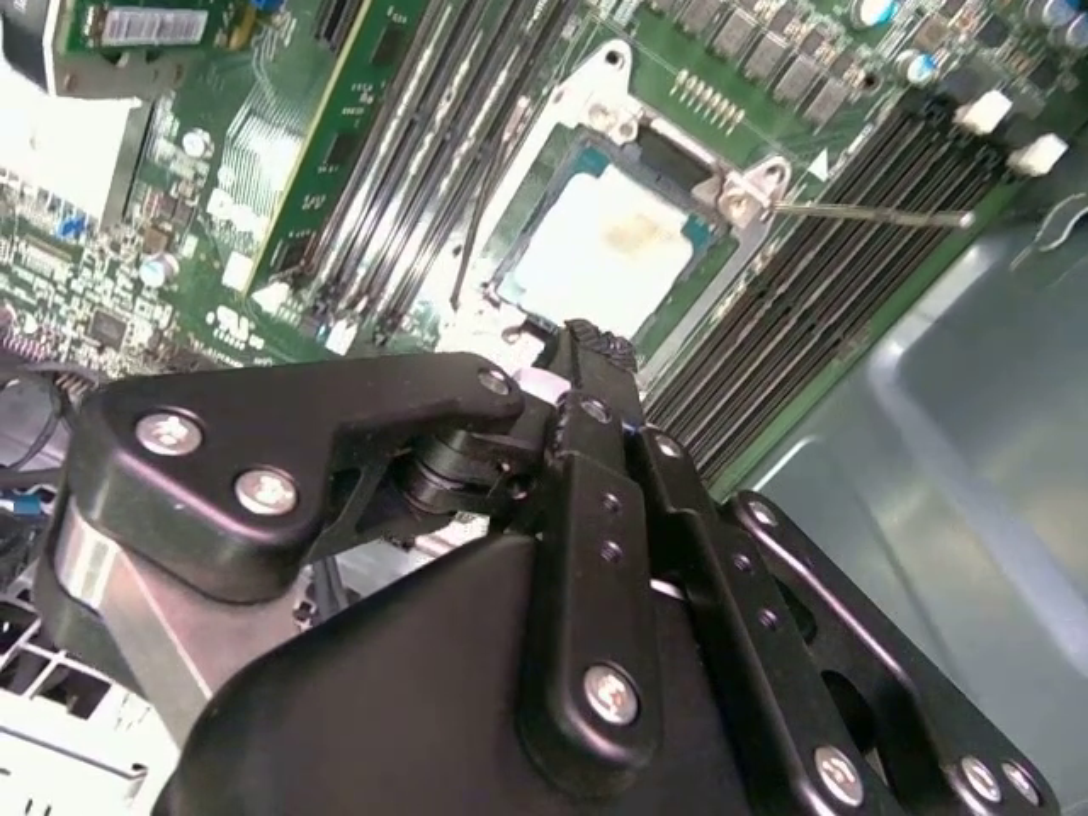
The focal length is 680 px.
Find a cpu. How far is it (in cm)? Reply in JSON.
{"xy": [595, 257], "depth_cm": 20.1}
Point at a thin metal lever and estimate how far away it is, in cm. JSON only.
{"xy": [866, 211], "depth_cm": 19.4}
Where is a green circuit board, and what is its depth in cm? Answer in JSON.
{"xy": [204, 240], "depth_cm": 21.5}
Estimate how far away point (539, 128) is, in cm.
19.0
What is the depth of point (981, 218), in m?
0.196
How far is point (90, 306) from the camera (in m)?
0.229
